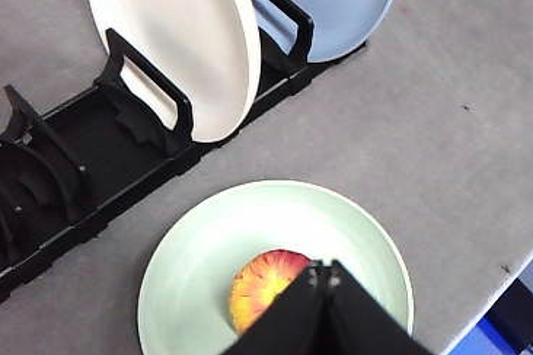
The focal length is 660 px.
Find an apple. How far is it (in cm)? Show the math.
Location: (259, 282)
Opposite edges: (230, 312), (291, 251)
Size in pixels = √((291 − 230)² + (312 − 251)²) = 86 px
True size ≈ 5.8 cm
Distance = focal length × true size ÷ size in pixels = 660 × 5.8 ÷ 86 = 44.5 cm
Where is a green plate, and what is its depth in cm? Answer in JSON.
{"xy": [249, 220], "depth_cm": 52.9}
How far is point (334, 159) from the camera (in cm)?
57.6
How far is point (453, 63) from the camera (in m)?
0.641
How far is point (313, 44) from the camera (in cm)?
60.4
